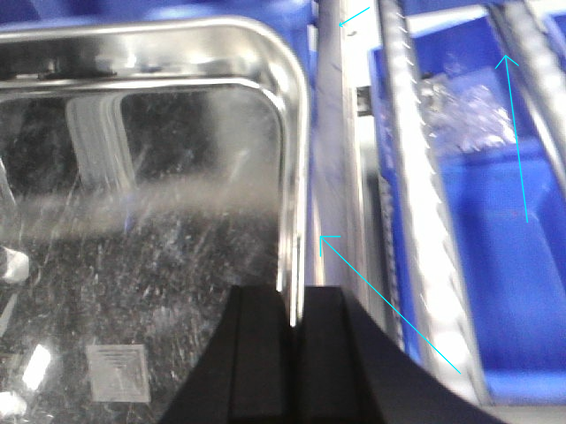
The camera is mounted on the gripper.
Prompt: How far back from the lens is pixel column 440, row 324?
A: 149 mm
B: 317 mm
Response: B

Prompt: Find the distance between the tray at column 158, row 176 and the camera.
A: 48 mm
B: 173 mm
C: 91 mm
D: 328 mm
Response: B

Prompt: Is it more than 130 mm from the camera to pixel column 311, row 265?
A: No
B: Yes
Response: B

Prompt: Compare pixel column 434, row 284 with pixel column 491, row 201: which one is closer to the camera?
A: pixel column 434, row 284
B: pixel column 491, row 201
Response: A

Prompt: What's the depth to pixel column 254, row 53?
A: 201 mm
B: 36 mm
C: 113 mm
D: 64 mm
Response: A

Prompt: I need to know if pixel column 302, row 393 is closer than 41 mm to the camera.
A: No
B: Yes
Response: A

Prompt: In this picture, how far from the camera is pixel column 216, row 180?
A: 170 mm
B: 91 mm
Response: A

